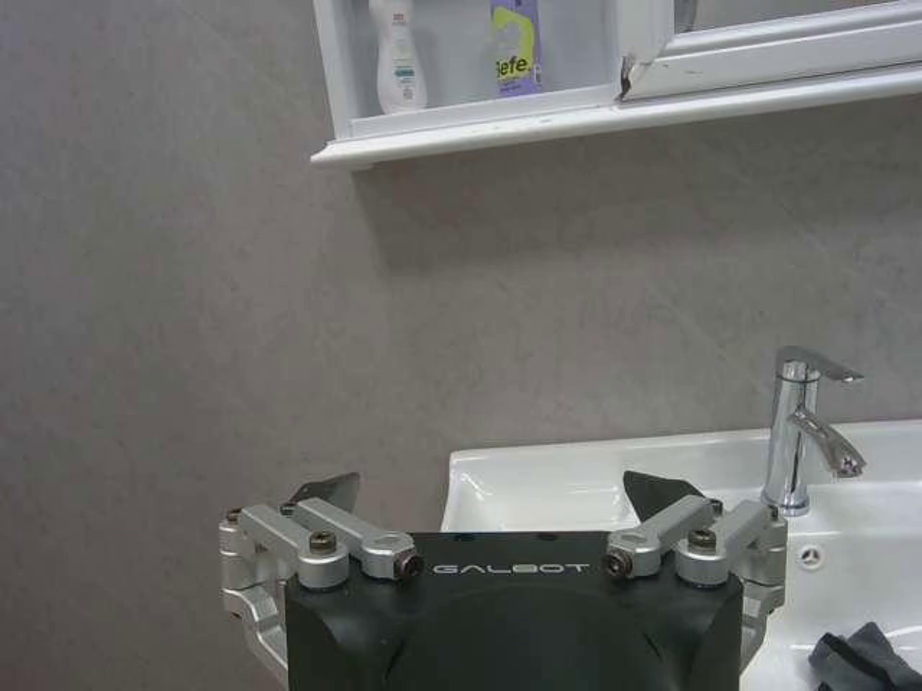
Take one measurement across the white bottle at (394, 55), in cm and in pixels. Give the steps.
True size ~ 3.9 cm
Opposite edges: (378, 57), (417, 53)
Size in pixels = sqrt((417 - 378)**2 + (57 - 53)**2) = 39 px
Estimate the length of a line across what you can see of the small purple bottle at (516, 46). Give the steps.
True size ~ 4.1 cm
Opposite edges: (495, 48), (538, 45)
Size in pixels = sqrt((538 - 495)**2 + (48 - 45)**2) = 43 px
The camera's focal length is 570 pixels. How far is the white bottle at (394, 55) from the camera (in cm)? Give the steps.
Distance from the camera = focal length * true size / size in pixels = 570 * 3.9 / 39 = 57.0 cm
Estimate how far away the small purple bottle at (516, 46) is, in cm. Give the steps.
Distance from the camera = focal length * true size / size in pixels = 570 * 4.1 / 43 = 54.3 cm
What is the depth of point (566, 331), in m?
0.689
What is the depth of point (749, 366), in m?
0.680
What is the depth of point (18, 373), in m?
0.780
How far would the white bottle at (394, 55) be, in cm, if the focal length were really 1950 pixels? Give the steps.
Distance from the camera = focal length * true size / size in pixels = 1950 * 3.9 / 39 = 195.0 cm
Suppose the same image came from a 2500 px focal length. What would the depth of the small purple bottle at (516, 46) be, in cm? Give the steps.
Distance from the camera = focal length * true size / size in pixels = 2500 * 4.1 / 43 = 238.4 cm
